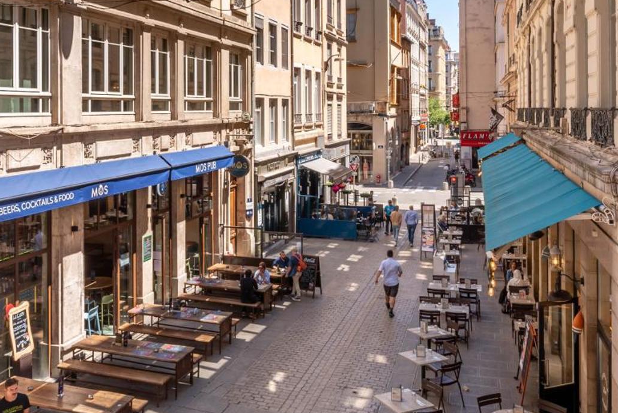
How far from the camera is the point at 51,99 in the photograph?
45.2 feet

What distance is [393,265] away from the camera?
19.8 meters

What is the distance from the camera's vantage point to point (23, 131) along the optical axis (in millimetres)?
12482

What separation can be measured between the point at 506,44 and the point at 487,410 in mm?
30725

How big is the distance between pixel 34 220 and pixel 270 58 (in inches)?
680

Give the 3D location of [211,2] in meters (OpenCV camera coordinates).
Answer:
(-3.13, -6.48, 21.90)

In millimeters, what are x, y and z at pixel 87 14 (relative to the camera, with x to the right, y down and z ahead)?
(-4889, -4210, 14956)

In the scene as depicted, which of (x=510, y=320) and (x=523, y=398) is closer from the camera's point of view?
(x=523, y=398)

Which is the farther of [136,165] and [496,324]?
[496,324]

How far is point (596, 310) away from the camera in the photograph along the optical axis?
33.3 feet

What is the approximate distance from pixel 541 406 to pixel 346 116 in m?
36.8

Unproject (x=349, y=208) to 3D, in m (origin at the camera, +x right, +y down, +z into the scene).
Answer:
(2.12, 0.13, 35.63)

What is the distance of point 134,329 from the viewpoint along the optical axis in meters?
15.5

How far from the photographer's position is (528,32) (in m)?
20.6

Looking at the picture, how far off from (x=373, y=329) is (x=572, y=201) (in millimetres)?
10397

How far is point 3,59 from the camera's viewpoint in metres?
12.4

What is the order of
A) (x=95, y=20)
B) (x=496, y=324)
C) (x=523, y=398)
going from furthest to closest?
(x=496, y=324)
(x=95, y=20)
(x=523, y=398)

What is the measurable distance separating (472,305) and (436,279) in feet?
8.56

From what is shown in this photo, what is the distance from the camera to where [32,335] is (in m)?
13.4

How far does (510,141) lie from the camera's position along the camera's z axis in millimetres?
22573

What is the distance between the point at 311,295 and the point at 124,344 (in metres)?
9.01

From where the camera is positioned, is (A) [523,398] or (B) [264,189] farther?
(B) [264,189]

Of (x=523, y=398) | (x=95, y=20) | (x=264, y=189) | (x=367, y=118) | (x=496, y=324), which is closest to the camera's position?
(x=523, y=398)
